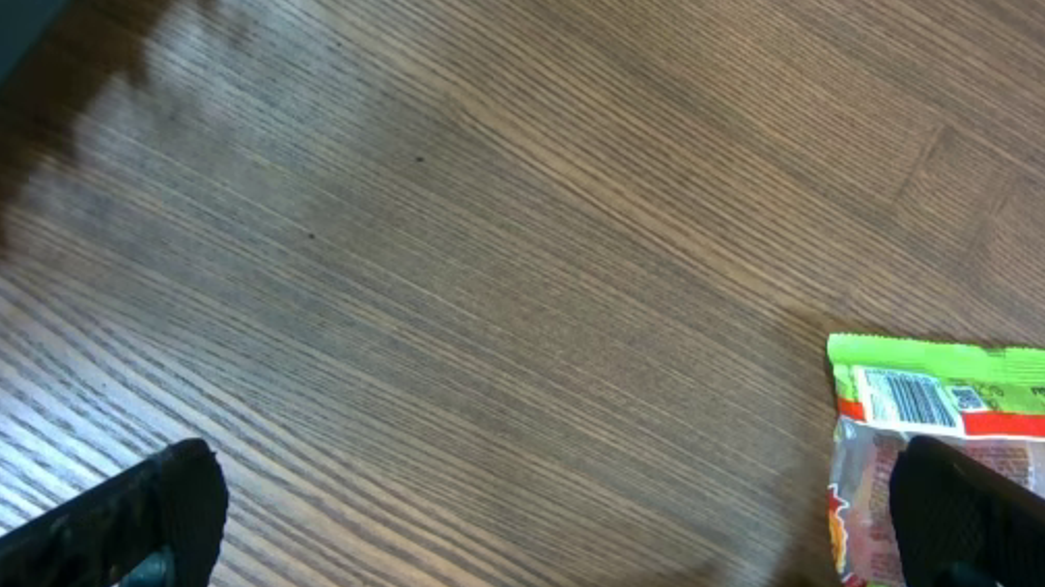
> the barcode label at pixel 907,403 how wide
2 centimetres
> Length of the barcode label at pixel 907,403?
4 centimetres
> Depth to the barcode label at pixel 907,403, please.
25 centimetres
